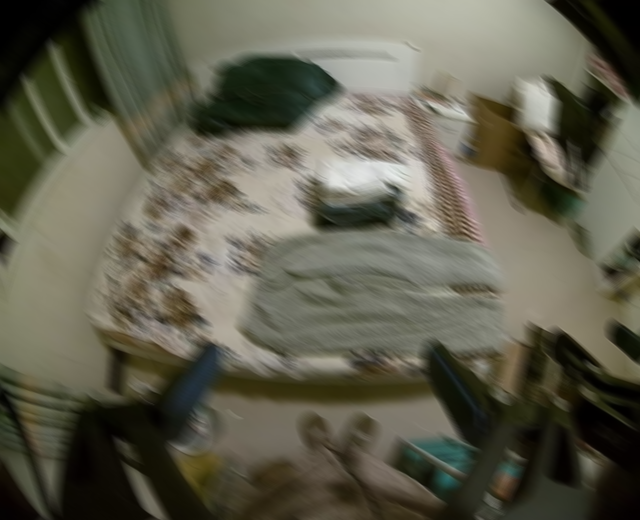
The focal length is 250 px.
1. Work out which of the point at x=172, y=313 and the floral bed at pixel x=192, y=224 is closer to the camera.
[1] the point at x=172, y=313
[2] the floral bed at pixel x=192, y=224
[1]
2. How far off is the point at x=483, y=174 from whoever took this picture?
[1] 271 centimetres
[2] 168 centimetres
[2]
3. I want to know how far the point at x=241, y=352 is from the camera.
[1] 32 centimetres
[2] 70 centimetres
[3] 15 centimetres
[2]
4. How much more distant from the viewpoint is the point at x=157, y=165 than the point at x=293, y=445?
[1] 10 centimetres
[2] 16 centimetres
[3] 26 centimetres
[3]
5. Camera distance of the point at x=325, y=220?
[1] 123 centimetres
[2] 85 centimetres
[2]
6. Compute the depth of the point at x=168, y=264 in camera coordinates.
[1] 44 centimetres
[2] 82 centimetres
[2]
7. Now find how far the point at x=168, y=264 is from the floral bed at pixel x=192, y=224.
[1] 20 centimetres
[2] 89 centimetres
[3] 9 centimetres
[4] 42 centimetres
[1]
